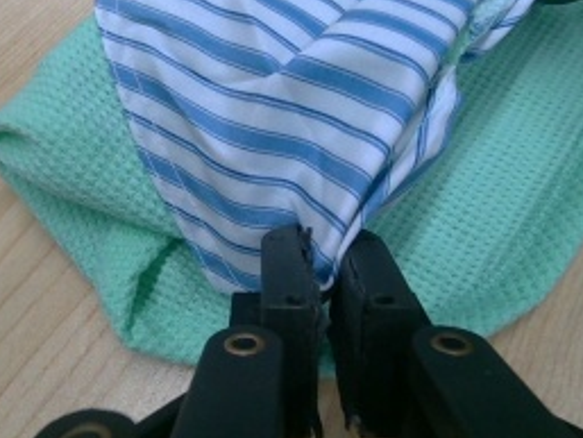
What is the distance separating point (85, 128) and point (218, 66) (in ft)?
0.10

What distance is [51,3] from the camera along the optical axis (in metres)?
0.16

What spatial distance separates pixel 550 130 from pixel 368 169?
0.272ft

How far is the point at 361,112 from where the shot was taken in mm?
90

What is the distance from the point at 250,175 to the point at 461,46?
0.05 metres

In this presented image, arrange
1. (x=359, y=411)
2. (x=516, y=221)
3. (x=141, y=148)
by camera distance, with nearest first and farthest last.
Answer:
1. (x=359, y=411)
2. (x=141, y=148)
3. (x=516, y=221)

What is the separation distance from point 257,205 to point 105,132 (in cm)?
3.6

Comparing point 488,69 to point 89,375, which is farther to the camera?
point 488,69

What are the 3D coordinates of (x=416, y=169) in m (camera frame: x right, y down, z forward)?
(0.024, -0.009, 0.096)

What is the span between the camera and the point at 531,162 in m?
0.14

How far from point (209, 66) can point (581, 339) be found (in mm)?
108

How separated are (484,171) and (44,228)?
4.73 inches

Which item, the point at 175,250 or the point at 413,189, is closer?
the point at 175,250

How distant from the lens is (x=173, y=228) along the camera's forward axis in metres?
0.10

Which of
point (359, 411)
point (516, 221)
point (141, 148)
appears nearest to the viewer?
point (359, 411)

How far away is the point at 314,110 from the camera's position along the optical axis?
3.60 inches

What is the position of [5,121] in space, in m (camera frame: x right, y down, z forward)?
(-0.058, -0.020, 0.097)

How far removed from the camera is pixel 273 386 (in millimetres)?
60

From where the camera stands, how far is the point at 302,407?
0.07 m

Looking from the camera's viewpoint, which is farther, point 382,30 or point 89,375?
point 89,375

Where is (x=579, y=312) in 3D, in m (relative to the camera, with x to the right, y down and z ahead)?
(0.071, 0.023, 0.124)

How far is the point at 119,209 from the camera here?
3.96 inches

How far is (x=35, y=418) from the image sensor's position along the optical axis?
0.11 metres
